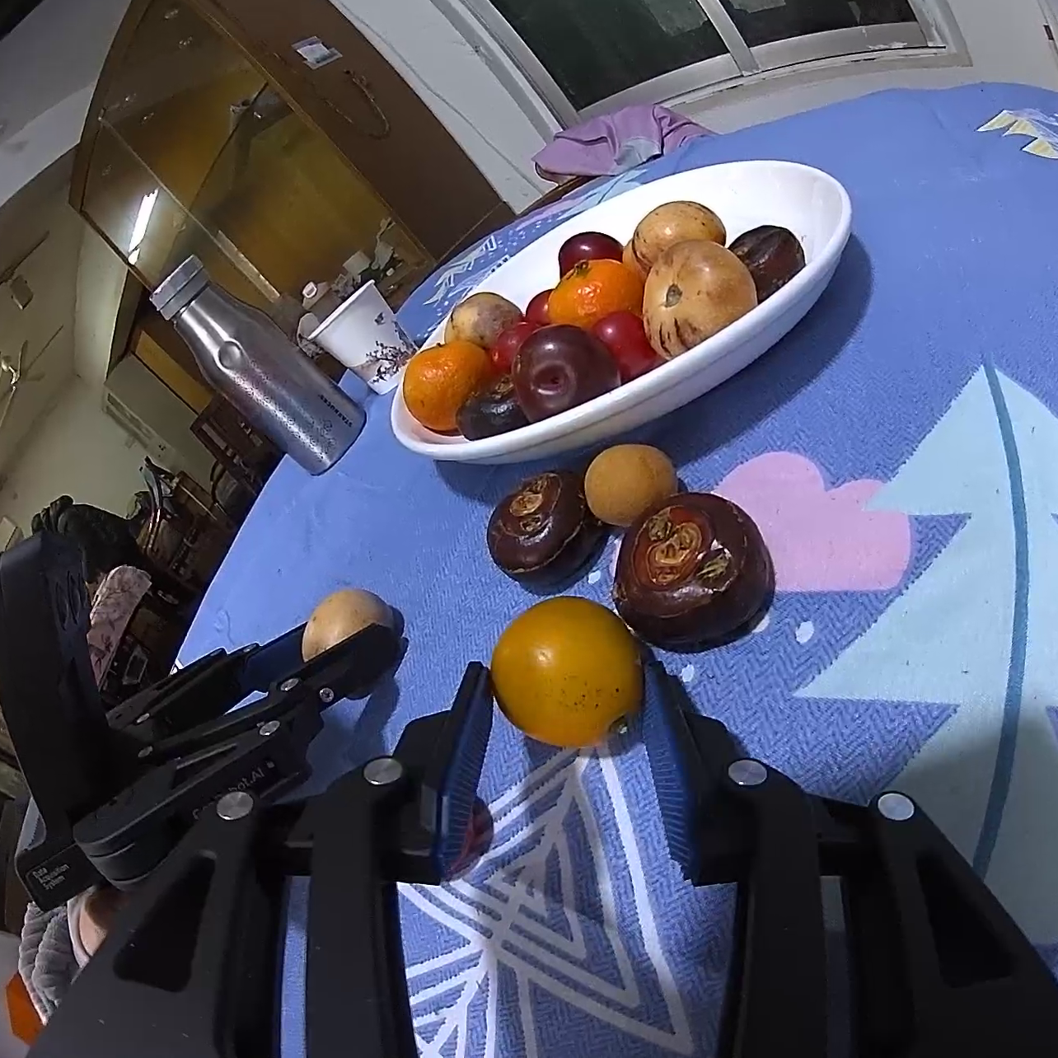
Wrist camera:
How long would a straight line from the orange-yellow fruit at (565, 667) to the small tan fruit at (629, 484) be?
2.3in

Tell me the width of the orange-yellow fruit at (565, 667) in the real world.
1.4in

Report the depth value at the orange-yellow fruit at (565, 667).
4.4in

Depth estimate for the small tan fruit at (629, 484), please.
5.7in

